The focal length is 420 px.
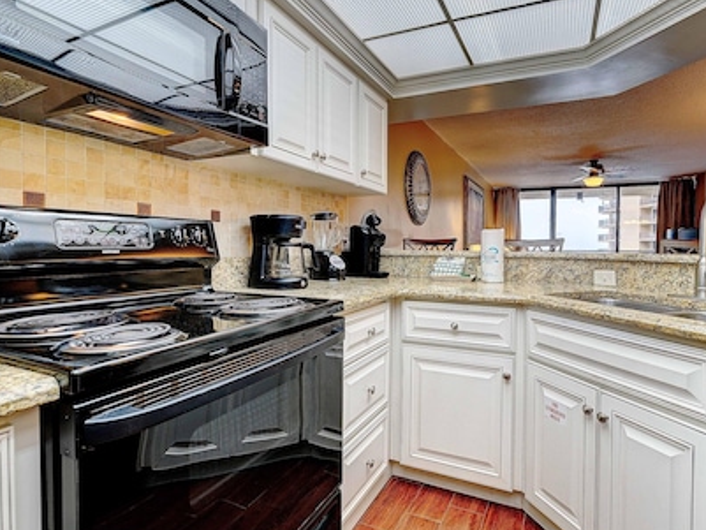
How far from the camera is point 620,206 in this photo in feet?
26.3

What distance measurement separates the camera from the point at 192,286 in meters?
1.62

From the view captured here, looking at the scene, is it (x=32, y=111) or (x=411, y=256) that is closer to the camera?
(x=32, y=111)

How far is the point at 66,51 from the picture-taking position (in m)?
0.95

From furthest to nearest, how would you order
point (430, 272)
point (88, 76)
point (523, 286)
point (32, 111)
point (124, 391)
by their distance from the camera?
point (430, 272) > point (523, 286) > point (32, 111) > point (88, 76) > point (124, 391)

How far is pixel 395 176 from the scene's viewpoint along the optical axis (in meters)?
3.78

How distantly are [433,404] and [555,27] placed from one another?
1.82 m

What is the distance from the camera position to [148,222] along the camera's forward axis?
147cm

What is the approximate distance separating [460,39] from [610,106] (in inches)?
86.5

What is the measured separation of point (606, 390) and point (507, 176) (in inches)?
255

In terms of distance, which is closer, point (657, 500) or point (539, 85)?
point (657, 500)

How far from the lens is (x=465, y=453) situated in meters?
1.75

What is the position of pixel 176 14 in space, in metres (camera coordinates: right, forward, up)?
(-0.45, 1.16, 0.66)

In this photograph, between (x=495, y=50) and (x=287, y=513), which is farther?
(x=495, y=50)

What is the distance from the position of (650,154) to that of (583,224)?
136 inches

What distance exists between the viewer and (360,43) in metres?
2.08

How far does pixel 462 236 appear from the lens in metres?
6.18

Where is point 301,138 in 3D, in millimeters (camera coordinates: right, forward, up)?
(-200, 1810, 541)

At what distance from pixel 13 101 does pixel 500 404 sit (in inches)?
71.2

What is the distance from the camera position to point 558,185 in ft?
26.5

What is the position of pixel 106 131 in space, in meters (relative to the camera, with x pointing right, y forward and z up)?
(-0.73, 1.36, 0.41)

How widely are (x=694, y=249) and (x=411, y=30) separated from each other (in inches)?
71.1

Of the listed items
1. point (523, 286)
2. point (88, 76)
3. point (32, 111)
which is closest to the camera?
point (88, 76)
